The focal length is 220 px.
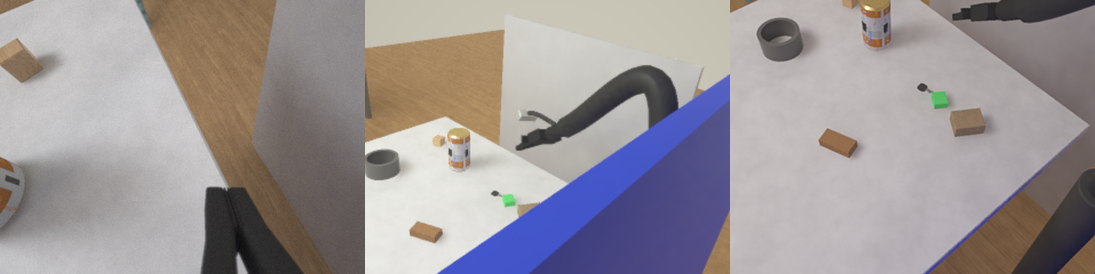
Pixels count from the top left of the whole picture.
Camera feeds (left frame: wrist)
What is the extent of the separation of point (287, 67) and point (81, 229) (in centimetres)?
60.1

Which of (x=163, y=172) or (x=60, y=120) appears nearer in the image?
(x=163, y=172)

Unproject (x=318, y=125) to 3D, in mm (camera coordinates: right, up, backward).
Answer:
(340, 29, -563)

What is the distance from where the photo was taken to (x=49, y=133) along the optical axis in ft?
0.700

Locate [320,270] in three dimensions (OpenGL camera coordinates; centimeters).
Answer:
(52.6, -50.9, -85.9)

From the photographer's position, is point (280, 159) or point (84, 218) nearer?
point (84, 218)

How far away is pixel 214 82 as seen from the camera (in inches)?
54.65

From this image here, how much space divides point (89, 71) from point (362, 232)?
2.351ft

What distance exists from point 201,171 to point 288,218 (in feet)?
3.159

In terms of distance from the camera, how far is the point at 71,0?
1.069 feet

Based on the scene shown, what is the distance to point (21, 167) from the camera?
0.658 feet

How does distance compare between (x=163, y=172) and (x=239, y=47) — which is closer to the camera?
(x=163, y=172)

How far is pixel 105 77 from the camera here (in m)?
0.236

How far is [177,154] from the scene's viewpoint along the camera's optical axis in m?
0.177

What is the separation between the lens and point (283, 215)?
38.19 inches

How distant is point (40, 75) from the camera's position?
257 millimetres

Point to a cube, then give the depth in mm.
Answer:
(19,60), 240 mm
